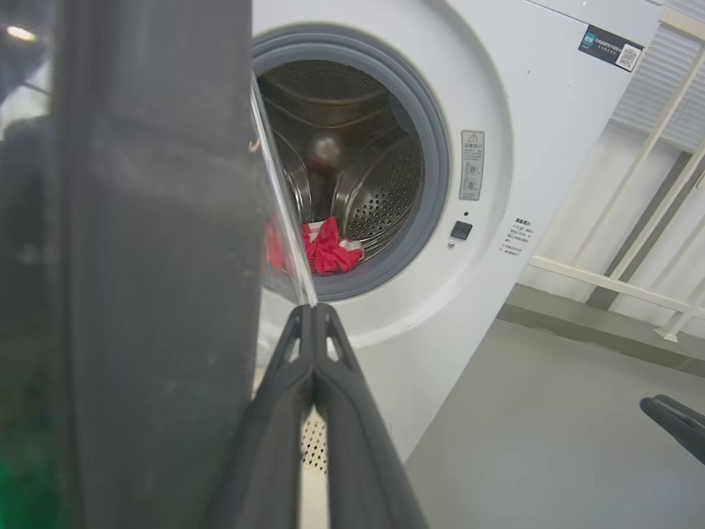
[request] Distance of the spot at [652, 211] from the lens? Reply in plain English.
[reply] Roughly 4.4 ft.
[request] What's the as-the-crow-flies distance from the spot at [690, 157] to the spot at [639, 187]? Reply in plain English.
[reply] Estimated: 0.5 ft.
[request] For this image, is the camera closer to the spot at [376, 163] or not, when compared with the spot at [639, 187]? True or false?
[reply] True.
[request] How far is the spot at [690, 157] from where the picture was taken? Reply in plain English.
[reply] It's about 4.1 ft away.
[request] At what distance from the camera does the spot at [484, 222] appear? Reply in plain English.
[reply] That's 1.5 ft.
